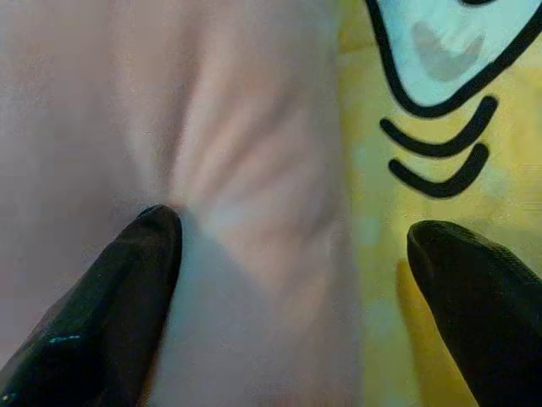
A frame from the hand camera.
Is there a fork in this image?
No, there is no fork in the image.
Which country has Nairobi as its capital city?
Kenya
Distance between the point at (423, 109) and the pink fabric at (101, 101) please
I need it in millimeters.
I get 117 mm.
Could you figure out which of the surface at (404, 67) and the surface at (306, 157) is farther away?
The surface at (404, 67) is the farther one.
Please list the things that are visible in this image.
Two black gripper fingers, a pale pinkish fabric and a yellow surface with a black-outlined cartoon design are visible.
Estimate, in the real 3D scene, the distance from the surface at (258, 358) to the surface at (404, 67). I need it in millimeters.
About 125 mm apart.
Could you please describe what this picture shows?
The picture shows a close view of two black gripper fingers, with the left one against creased, pale pinkish fabric and the right one over a yellow surface printed with a cartoon design.
